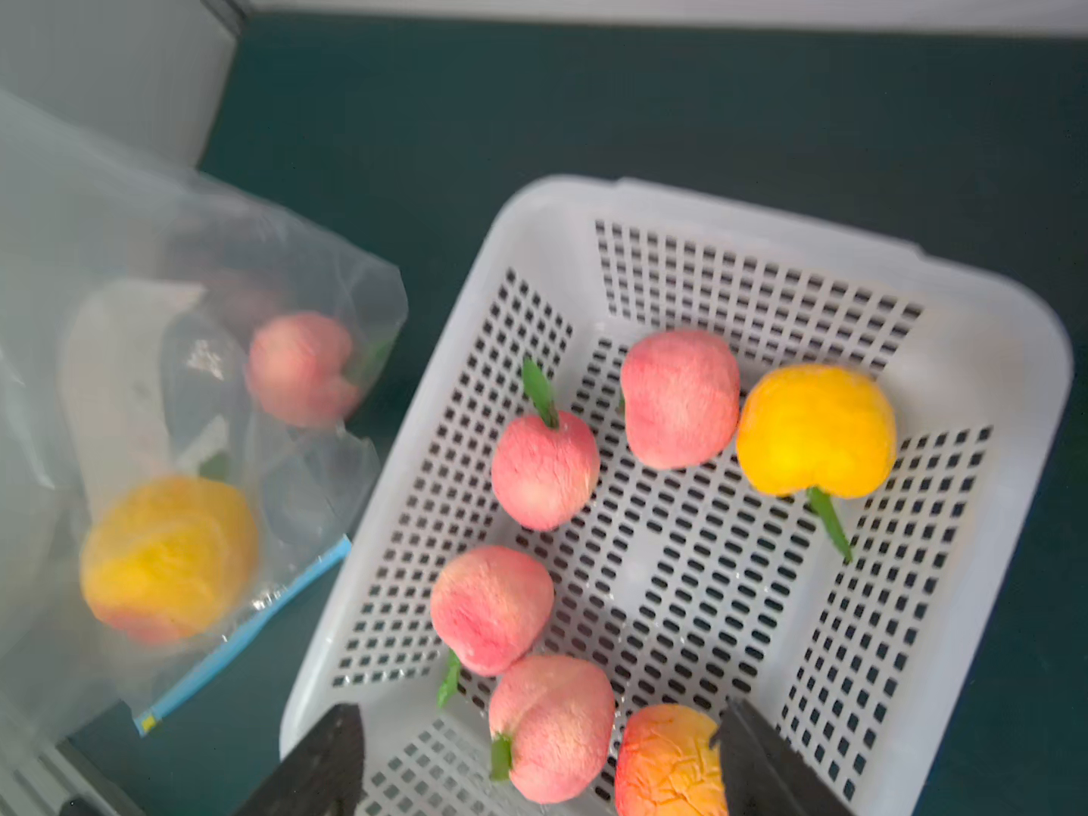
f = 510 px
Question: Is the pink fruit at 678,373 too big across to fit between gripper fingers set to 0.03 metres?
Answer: Yes

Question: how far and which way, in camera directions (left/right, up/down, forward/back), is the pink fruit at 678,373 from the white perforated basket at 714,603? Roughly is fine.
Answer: 0.03 metres to the left / 0.13 metres up / 0.04 metres back

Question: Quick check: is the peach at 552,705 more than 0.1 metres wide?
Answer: No

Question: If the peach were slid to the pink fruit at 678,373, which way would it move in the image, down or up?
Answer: Up

